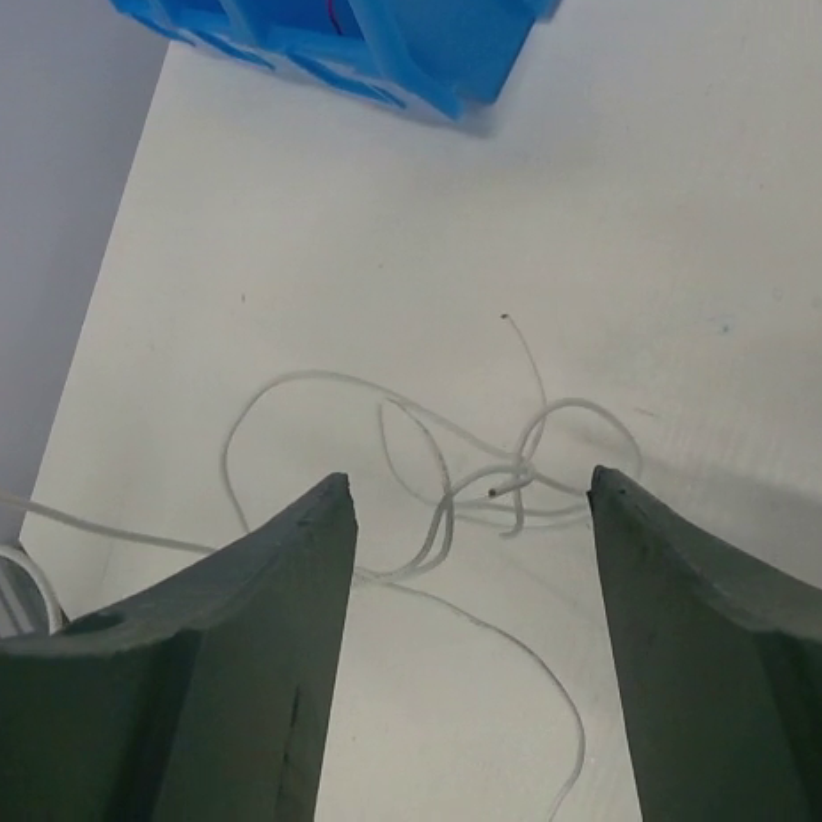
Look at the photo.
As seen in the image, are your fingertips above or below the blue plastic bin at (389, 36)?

below

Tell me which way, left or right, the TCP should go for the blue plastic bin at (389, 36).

left

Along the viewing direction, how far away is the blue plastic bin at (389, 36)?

26 cm

